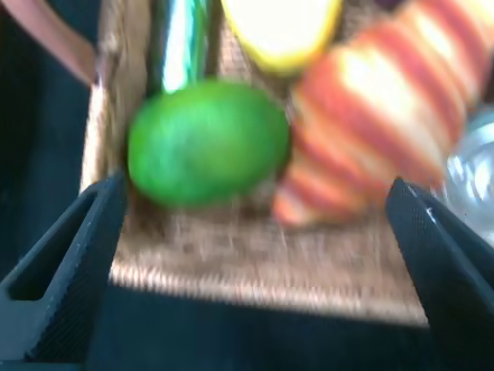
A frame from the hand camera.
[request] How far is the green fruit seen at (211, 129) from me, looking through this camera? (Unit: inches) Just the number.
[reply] 6.2
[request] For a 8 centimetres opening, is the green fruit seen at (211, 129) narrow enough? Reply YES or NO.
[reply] YES.
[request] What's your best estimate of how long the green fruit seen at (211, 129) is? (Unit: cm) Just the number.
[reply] 7.9
